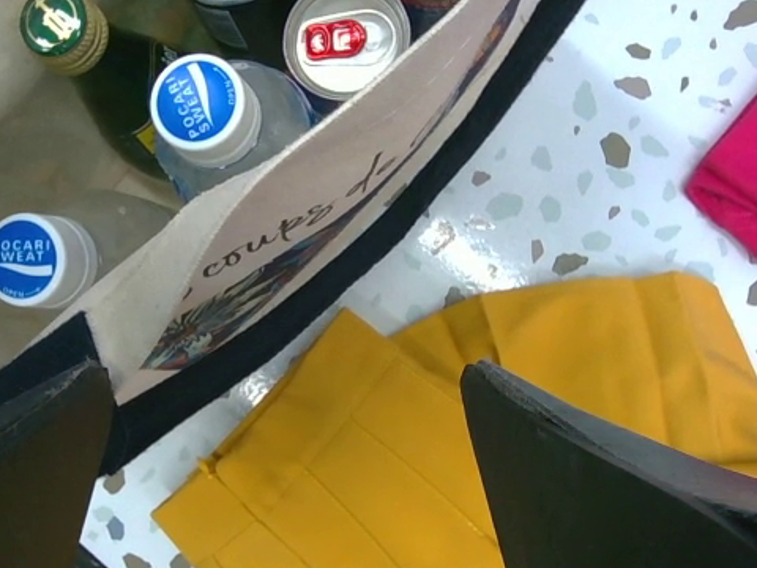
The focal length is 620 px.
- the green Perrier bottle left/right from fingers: Left: 6.7 cm
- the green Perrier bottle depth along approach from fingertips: 14.1 cm
